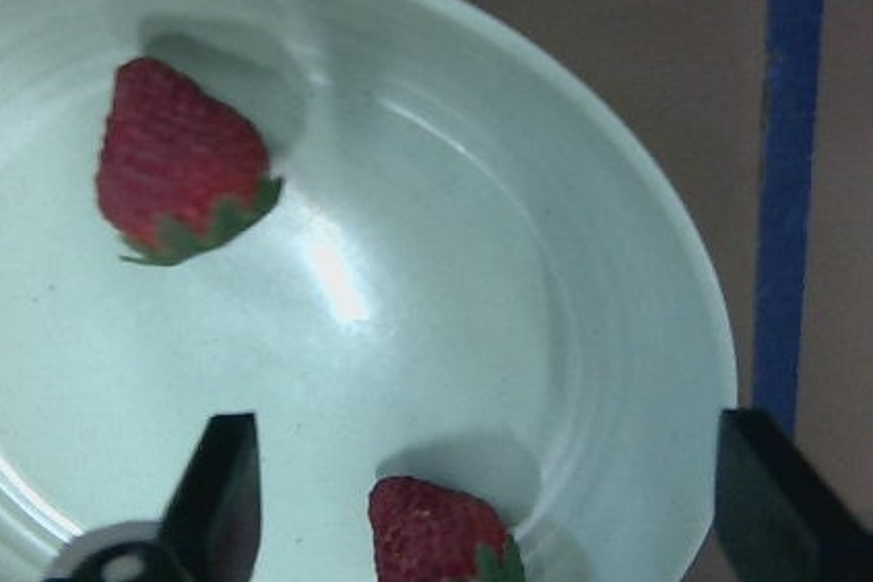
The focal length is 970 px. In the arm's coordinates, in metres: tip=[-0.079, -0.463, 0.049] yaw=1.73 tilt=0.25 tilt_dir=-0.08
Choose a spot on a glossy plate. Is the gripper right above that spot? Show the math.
Glossy plate: pixel (473, 304)
Going straight down, the gripper lands at: (492, 303)
Error right in the image ≈ -0.004 m
Error up in the image ≈ -0.001 m
Image right, in the arm's axes = (cos(yaw), sin(yaw)) = (cos(1.73), sin(1.73)) = (-0.159, 0.987)
Image up, in the arm's axes = (-sin(yaw), cos(yaw)) = (-0.987, -0.159)
Move = error right × image right + error up × image up = -0.004 × (-0.159, 0.987) + (-0.001) × (-0.987, -0.159) = (0.002, -0.004) m
New position = tip + move = (-0.079, -0.463) + (0.002, -0.004) = (-0.077, -0.467) m
Distance to move = √(0.002² + (-0.004)²) = 0.004 m
Lined up (within 0.02 m)? 0.004 < 0.02, so yes
